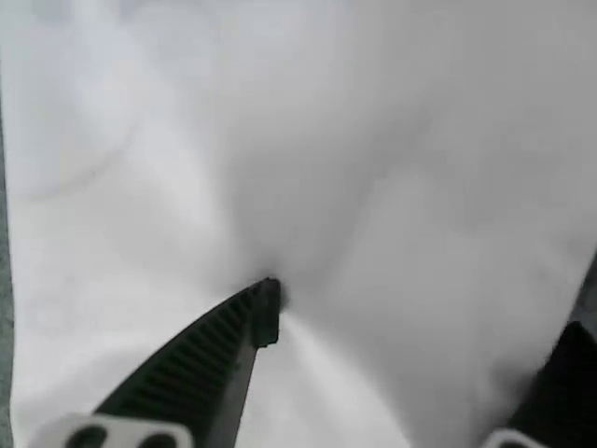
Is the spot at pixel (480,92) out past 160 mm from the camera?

no

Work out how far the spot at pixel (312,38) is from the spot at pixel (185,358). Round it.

9 cm

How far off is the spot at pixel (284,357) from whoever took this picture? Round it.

15 cm

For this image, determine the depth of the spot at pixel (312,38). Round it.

12 cm

